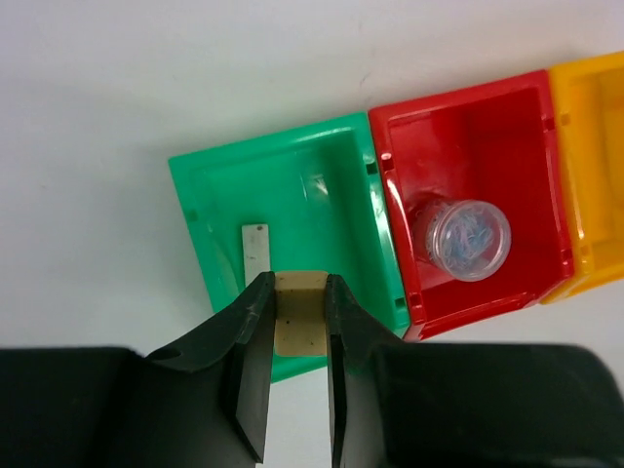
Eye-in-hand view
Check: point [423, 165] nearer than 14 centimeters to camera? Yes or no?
No.
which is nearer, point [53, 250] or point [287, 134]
point [287, 134]
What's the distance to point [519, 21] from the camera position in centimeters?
30.7
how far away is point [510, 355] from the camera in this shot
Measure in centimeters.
3.3
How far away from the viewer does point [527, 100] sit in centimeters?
24.2
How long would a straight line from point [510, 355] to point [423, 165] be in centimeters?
29.3
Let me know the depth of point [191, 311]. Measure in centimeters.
30.2
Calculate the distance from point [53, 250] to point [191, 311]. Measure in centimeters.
11.1
